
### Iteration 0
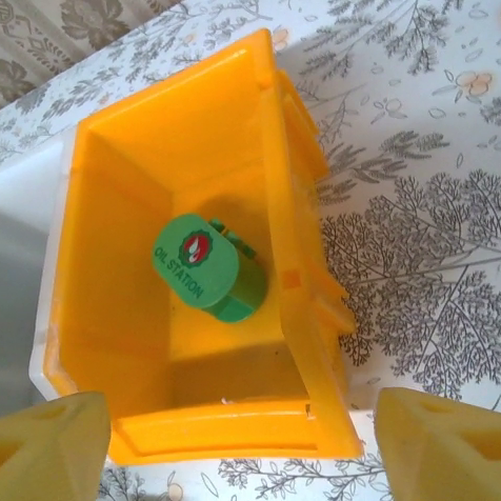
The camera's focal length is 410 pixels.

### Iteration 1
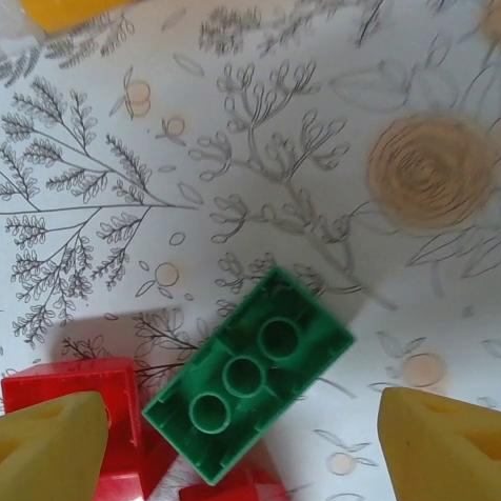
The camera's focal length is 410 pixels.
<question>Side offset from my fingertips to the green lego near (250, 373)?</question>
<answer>right: 0.3 centimetres</answer>
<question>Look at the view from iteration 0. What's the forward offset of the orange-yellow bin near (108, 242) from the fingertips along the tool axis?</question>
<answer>~13.4 centimetres</answer>
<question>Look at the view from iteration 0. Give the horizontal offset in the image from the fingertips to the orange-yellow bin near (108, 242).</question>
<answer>left: 7.0 centimetres</answer>
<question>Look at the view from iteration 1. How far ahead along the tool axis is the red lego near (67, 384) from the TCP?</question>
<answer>~3.4 centimetres</answer>
